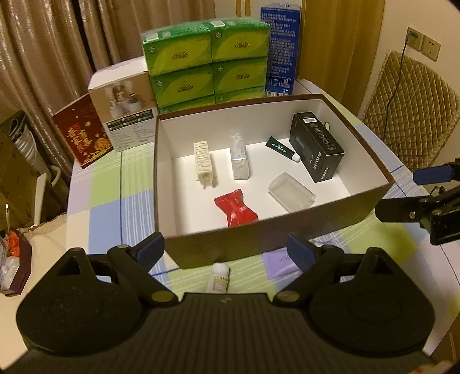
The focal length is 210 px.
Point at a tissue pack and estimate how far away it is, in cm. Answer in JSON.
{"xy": [239, 157], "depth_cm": 37.5}
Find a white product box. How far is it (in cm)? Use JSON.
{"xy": [126, 115], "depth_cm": 41.8}
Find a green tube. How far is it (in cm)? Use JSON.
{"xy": [283, 150], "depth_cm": 44.1}
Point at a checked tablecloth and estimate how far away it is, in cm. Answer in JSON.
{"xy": [106, 207], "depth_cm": 38.5}
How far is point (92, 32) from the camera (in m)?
0.803
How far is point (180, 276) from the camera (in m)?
0.305
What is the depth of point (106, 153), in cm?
48.1
